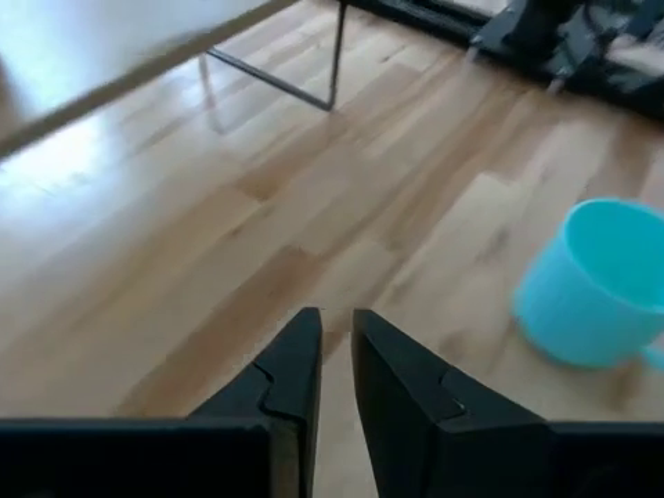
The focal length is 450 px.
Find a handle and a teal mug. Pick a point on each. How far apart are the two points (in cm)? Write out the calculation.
Handle: pixel (656, 357), depth ≈ 29.9 cm
Teal mug: pixel (620, 278), depth ≈ 31.7 cm
Difference across the image ≈ 5.4 cm
Depth difference = 31.7 - 29.9 = 1.8 cm
Distance = sqrt(difference across the image^2 + depth difference^2) = sqrt(5.4^2 + 1.8^2) = 5.7 cm
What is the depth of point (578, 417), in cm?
30.3
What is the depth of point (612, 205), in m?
0.296
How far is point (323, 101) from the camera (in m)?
0.510
